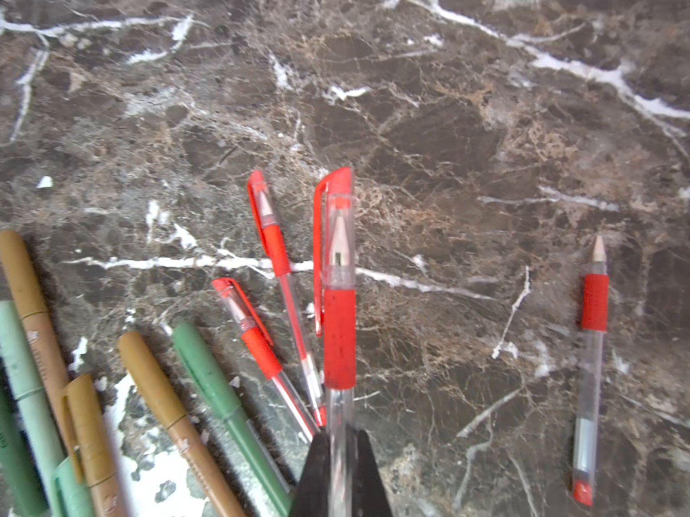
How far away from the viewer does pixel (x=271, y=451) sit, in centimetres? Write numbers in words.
Seventeen centimetres
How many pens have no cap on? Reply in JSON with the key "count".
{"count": 1}
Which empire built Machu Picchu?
the Inca Empire
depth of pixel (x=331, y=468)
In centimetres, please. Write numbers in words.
Eight centimetres
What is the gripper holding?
a capped red gel pen
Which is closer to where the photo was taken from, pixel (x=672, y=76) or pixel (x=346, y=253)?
Pixel (x=346, y=253)
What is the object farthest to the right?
an uncapped red pen
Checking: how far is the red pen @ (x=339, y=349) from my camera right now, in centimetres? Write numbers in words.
Nine centimetres
